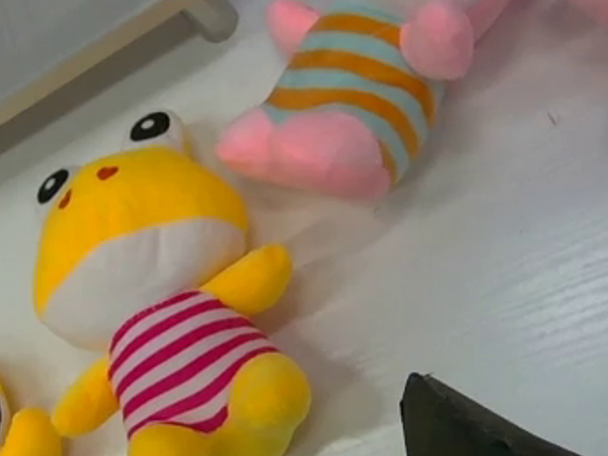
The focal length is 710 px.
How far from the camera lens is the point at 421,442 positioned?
134 mm

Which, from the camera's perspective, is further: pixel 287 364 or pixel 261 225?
pixel 261 225

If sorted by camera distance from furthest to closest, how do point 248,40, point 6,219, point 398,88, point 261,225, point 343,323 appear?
point 6,219 → point 248,40 → point 261,225 → point 343,323 → point 398,88

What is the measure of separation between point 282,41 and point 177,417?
0.203 meters

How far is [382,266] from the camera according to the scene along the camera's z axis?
36.0 centimetres

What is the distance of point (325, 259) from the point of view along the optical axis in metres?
0.370

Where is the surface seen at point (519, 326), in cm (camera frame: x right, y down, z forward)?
(9.8, 4.6, 33.1)

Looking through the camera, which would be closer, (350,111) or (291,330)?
(350,111)

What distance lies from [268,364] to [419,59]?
0.142 metres

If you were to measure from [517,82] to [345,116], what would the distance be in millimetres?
107

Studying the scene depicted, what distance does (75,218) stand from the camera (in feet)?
1.071

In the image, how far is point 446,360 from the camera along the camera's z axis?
1.104ft

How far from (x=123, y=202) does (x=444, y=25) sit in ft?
0.508

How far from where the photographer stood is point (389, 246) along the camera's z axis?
36.1 cm

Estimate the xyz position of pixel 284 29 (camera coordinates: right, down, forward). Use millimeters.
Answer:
(-11, -102, 378)

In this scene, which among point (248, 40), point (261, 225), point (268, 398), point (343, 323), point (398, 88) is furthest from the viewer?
point (248, 40)

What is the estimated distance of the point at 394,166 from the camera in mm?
319

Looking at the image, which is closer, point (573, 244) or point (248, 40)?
point (573, 244)

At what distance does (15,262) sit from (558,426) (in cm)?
32.9

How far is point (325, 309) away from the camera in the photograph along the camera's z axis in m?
0.363

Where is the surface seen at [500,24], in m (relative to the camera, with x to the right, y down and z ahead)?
(0.096, -0.100, 0.373)

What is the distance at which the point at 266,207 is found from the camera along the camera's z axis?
0.389 m

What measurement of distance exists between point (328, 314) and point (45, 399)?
183 mm
